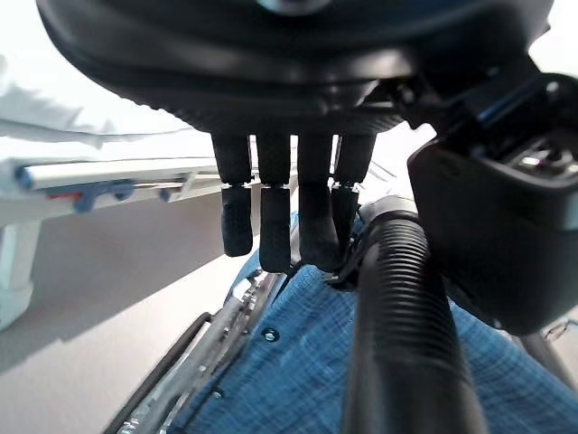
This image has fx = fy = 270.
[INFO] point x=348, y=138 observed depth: 10.9 cm
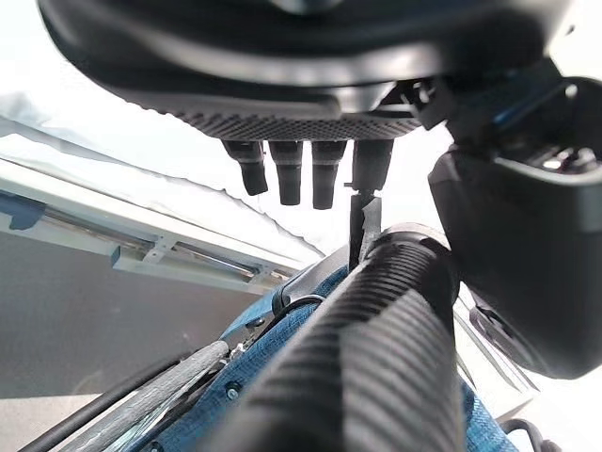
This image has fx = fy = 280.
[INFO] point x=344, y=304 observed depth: 8.4 cm
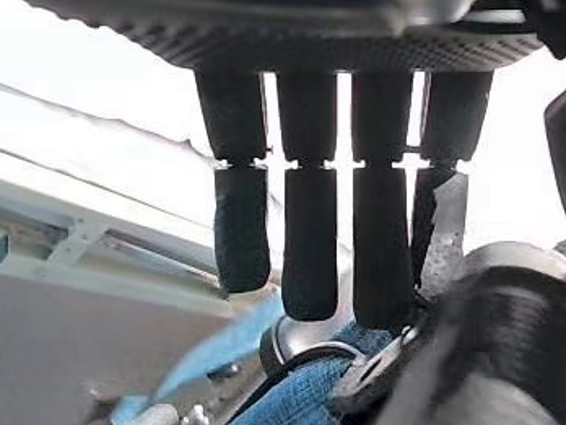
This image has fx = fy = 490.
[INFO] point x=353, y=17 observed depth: 6.1 cm
